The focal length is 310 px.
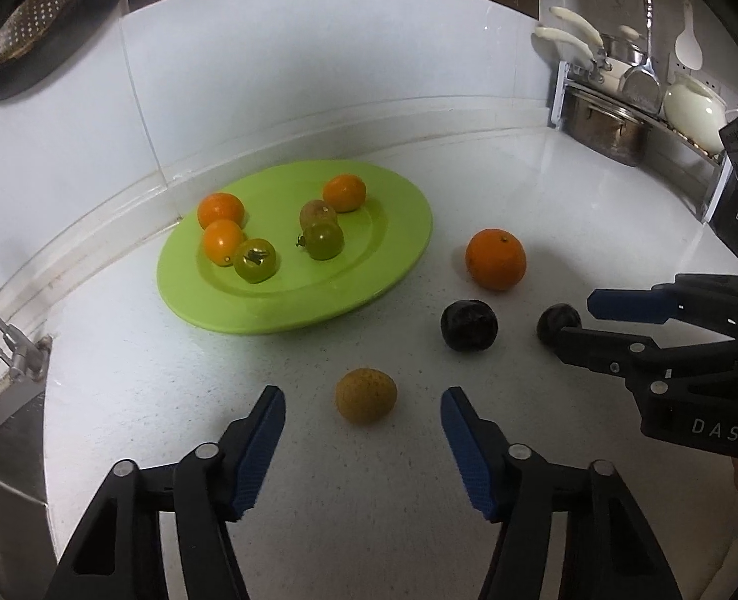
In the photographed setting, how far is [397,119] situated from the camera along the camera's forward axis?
0.35 meters

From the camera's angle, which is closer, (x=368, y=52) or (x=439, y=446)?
(x=439, y=446)

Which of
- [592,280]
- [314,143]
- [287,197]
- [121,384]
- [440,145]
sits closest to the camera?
[121,384]

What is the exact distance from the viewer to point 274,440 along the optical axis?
3.72 inches

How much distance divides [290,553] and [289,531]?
1.1 cm

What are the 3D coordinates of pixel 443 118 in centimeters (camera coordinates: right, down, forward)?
(11.0, -26.6, 38.3)

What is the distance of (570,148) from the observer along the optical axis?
1.397 feet

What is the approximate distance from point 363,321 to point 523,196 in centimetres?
22.9

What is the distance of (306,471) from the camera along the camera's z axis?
0.12 meters

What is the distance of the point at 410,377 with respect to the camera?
0.498 feet

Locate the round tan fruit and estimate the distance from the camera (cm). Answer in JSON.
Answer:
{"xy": [367, 395], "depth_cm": 12.5}

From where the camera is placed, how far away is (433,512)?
10.6 cm

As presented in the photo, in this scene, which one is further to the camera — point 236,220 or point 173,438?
point 236,220

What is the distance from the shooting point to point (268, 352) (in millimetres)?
165

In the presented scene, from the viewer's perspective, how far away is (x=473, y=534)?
0.10 m

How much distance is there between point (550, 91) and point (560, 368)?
2.185ft

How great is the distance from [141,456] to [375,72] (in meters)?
0.43

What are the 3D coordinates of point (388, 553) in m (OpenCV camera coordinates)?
(0.009, 0.104, 0.094)
